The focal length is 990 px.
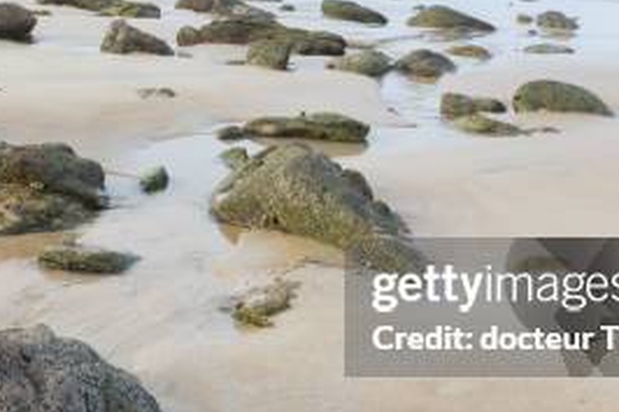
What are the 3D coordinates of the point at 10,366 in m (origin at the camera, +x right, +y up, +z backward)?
(-0.76, -0.41, -2.49)

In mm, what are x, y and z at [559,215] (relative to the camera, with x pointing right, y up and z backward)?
(1348, -44, -5531)

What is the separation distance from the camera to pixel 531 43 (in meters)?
13.7

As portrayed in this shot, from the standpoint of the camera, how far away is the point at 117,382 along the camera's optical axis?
2.83 metres

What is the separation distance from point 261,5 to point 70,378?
1506 centimetres

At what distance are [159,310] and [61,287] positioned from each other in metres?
0.46

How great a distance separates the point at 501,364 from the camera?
3.67 metres

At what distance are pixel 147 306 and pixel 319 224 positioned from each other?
1062 millimetres

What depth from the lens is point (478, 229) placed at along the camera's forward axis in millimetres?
5278

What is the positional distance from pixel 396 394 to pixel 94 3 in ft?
42.0

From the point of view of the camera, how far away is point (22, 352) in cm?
259

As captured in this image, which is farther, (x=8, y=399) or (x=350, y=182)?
(x=350, y=182)

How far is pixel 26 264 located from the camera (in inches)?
172

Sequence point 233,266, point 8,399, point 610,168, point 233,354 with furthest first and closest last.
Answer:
point 610,168
point 233,266
point 233,354
point 8,399

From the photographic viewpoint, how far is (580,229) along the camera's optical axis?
5.33 metres

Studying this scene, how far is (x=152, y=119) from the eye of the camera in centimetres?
733

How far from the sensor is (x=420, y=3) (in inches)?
745

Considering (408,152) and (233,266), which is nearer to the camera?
(233,266)

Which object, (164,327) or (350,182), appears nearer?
(164,327)

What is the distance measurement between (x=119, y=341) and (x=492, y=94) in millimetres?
6408

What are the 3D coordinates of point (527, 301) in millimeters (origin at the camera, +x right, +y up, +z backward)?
(905, -396, -4283)

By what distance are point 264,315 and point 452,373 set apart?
81cm

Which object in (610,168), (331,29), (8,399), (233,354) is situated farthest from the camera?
(331,29)
